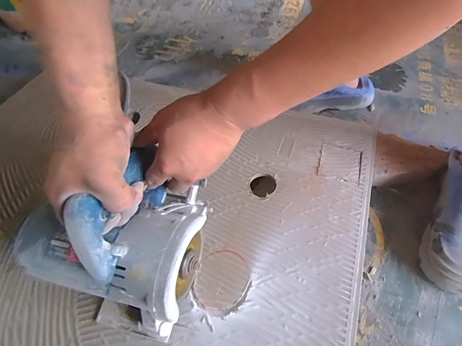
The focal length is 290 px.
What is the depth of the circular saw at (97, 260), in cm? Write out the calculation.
Endpoints: (35, 208), (190, 289)
Actual span ~ 19.8 cm
Span in pixels = sqrt((190 - 35)**2 + (289 - 208)**2) = 175 px
Depth = focal length * actual span / span in pixels = 290 * 19.8 / 175 = 32.8 cm
